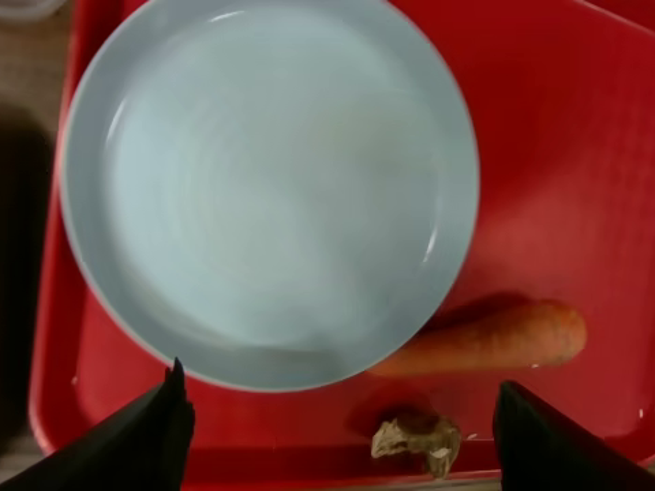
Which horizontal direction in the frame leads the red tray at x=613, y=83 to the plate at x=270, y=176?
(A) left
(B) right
A
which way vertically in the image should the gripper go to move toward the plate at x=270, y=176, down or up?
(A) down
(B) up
B
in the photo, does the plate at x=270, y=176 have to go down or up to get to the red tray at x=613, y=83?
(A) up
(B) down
A
